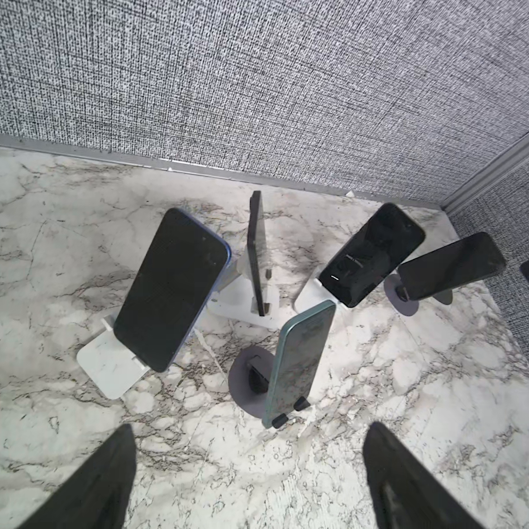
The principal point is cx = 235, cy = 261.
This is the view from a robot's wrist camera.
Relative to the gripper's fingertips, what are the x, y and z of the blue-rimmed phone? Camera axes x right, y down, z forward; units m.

(-0.067, -0.040, 0.180)

